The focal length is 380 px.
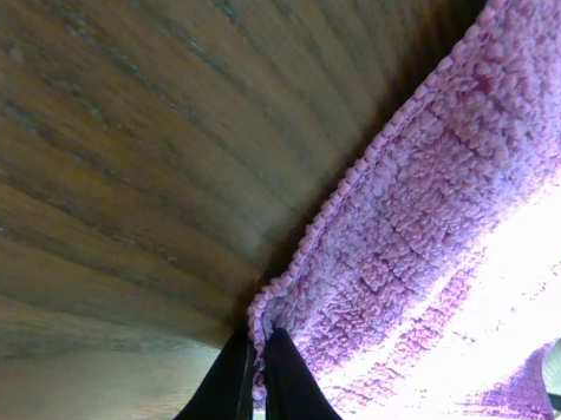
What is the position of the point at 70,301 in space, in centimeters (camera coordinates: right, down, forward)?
(-3.7, 1.6, 6.4)

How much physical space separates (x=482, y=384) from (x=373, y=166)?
202 millimetres

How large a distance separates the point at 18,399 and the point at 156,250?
0.042m

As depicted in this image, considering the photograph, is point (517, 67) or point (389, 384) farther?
point (389, 384)

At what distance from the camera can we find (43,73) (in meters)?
0.043

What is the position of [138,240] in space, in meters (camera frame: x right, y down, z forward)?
(-0.024, 0.005, 0.064)

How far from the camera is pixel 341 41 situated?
61mm

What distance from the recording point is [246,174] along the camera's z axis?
67 millimetres

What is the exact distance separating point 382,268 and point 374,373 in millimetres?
54

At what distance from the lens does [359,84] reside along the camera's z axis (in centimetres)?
6.7

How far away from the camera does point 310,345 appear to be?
4.17 inches

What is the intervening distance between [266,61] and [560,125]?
92mm

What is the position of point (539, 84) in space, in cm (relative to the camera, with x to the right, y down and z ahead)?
(5.9, -2.9, 9.2)

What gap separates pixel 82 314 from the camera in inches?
2.64

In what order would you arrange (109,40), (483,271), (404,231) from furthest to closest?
1. (483,271)
2. (404,231)
3. (109,40)

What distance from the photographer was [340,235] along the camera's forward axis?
90 millimetres

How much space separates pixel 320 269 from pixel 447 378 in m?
0.138

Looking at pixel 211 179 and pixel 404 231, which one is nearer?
pixel 211 179

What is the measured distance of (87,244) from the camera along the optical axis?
0.060m

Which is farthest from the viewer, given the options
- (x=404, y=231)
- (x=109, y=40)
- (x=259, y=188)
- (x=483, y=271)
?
(x=483, y=271)

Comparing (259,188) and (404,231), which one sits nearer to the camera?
(259,188)

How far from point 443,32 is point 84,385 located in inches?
3.91

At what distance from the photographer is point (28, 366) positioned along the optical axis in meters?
0.068
